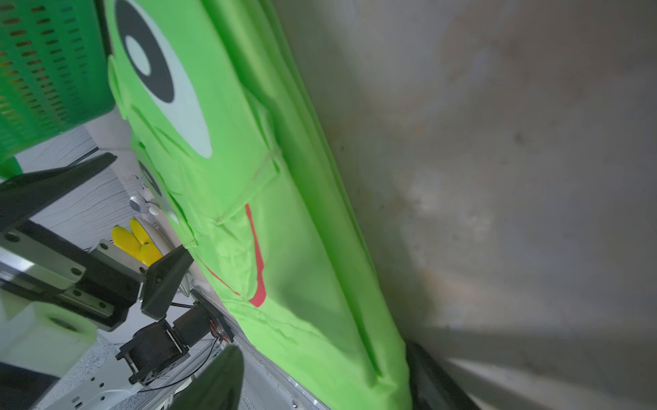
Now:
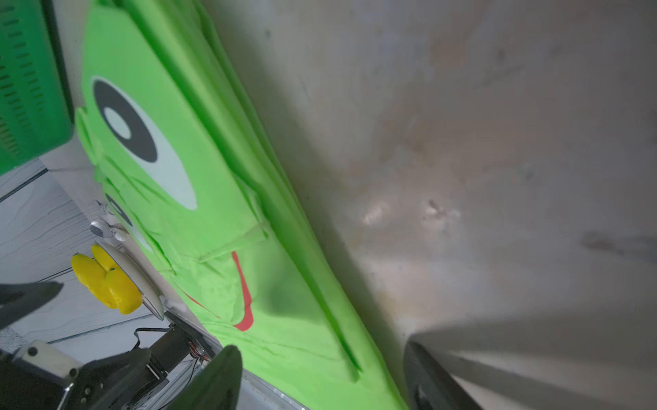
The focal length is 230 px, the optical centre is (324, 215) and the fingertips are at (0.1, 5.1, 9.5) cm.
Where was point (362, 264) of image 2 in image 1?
[404, 233]
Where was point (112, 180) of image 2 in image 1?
[144, 142]
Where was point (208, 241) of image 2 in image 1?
[223, 195]
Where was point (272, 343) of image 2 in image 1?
[285, 323]
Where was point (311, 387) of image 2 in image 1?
[326, 379]
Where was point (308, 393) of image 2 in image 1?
[322, 384]
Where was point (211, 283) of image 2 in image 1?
[227, 249]
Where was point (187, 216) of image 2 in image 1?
[203, 166]
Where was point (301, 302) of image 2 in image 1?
[317, 272]
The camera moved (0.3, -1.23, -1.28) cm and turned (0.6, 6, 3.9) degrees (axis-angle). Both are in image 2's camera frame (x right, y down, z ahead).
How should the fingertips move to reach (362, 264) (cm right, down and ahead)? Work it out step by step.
Match in image 1: (404, 233)
Lens distortion: small, but non-square pixels can throw off triangulation
Depth by eye: about 8.7 cm
Right of the camera: about 1.5 cm
Down from the camera: about 1.7 cm
From the fingertips = (right, down, depth) - fingertips = (1.5, 1.7, 8.7) - (0.1, 5.1, 9.5) = (1.4, -3.4, -0.8) cm
Between the fingers? no
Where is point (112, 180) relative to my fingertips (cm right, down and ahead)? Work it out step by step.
Match in image 1: (144, 142)
Lens distortion: small, but non-square pixels can throw off triangulation
Depth by eye: about 15.1 cm
Right of the camera = (x - centre x) * depth / focal length = (112 - 324) * 15.1 / 230 = -13.9 cm
Down from the camera = (y - centre y) * depth / focal length = (180 - 215) * 15.1 / 230 = -2.3 cm
From the fingertips = (right, down, depth) - fingertips = (-13.9, -2.3, 15.1) - (0.1, 5.1, 9.5) = (-14.0, -7.4, 5.6) cm
Between the fingers? no
